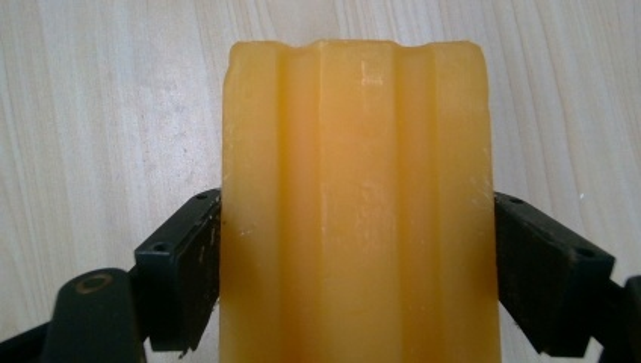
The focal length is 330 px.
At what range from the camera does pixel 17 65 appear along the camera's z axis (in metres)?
0.174

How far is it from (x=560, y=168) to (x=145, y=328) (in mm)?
196

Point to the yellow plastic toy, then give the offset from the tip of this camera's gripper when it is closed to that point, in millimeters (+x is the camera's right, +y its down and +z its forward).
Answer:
(360, 204), offset (1, -1, -34)

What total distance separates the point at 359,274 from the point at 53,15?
21.3cm

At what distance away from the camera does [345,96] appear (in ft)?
0.263

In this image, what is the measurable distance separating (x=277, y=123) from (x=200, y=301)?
45 mm

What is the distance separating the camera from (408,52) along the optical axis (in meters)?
0.083

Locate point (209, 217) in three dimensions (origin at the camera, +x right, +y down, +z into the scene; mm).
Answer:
(-26, 9, 79)

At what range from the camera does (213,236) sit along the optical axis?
0.080 metres

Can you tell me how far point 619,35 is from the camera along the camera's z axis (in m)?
0.176

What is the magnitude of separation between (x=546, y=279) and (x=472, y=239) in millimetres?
16

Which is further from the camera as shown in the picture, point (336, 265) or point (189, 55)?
point (189, 55)

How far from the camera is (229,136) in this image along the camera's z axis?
0.269ft

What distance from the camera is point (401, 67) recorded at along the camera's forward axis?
83 millimetres

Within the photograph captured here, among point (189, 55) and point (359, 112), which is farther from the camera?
point (189, 55)

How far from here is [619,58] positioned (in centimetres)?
17.5

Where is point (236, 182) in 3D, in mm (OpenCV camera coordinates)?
(-20, 0, 81)
